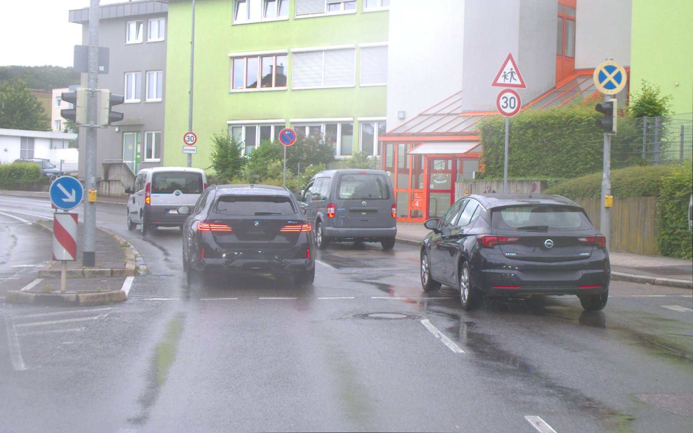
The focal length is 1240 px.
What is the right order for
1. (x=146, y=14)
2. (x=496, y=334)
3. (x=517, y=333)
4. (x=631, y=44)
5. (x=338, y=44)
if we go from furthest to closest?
(x=146, y=14) > (x=338, y=44) > (x=631, y=44) > (x=496, y=334) > (x=517, y=333)

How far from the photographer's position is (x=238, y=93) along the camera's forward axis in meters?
59.5

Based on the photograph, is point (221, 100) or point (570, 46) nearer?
point (570, 46)

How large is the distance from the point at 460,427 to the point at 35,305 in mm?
8814

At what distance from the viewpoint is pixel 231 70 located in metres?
59.9

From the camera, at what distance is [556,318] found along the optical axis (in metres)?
14.3

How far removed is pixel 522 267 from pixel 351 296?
3.15 meters

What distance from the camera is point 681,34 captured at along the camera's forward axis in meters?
39.5

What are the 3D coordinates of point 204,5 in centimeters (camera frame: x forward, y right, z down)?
(6120, -689, -1014)

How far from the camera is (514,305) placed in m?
14.3

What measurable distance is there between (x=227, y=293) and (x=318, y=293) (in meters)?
1.28

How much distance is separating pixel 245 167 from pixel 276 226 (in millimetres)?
39568

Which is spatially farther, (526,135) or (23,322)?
(526,135)

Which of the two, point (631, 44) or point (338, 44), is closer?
point (631, 44)

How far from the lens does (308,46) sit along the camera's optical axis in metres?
56.8

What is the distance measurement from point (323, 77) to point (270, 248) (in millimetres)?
39344

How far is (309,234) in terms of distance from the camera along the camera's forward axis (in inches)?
685

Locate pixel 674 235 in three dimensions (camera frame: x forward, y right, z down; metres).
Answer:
(24.40, 6.51, 0.45)

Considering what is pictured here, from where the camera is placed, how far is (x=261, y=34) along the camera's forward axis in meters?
58.7

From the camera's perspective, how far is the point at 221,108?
60.3 meters

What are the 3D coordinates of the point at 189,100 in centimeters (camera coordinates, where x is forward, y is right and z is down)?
(6176, -772, -554)

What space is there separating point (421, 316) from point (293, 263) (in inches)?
138

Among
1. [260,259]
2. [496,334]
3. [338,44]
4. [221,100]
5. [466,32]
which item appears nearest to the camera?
[496,334]
